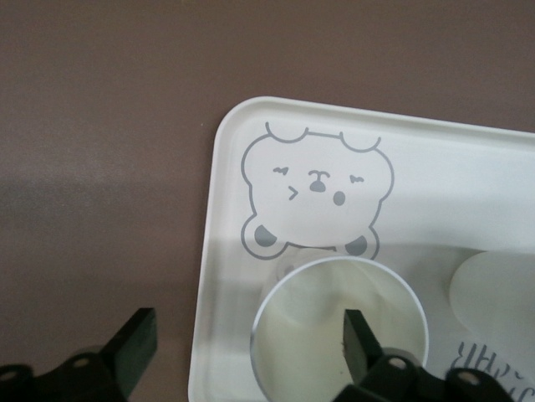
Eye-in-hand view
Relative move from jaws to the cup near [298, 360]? right 2.6 cm / down 3.0 cm / forward 2.1 cm
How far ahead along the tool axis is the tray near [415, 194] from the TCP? 6.4 cm
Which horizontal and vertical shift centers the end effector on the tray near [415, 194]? right 11.0 cm / up 6.4 cm
